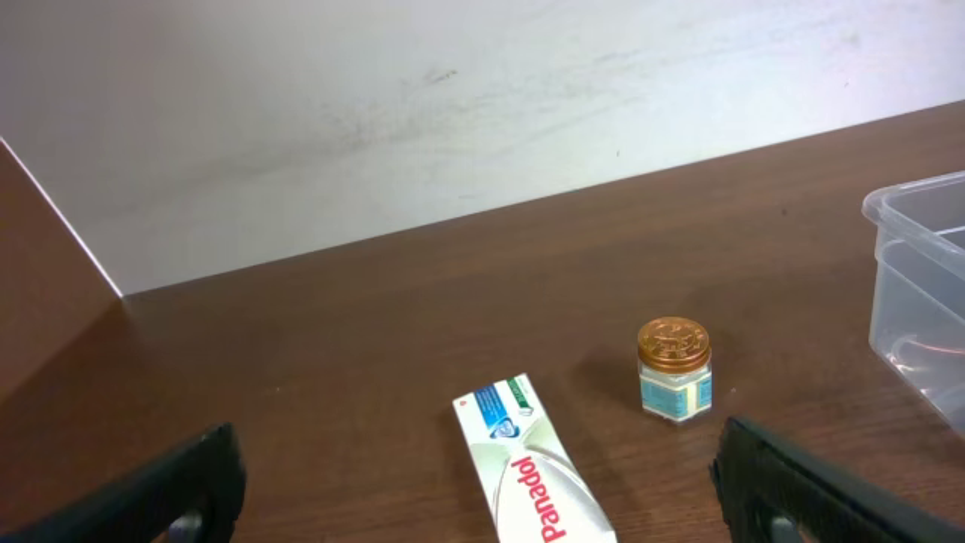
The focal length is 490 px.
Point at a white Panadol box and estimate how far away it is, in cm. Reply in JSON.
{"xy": [545, 507], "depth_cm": 23.4}
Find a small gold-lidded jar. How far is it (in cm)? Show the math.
Location: (671, 338)
Edge pixels: (674, 317), (674, 420)
Size in the image = 420 − 317 = 103 px
True size ≈ 6.0 cm
Depth = focal length × true size ÷ size in the image = 490 × 6.0 ÷ 103 = 28.5 cm
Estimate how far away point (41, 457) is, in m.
0.415
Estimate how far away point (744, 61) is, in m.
0.550
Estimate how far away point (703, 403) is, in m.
0.285
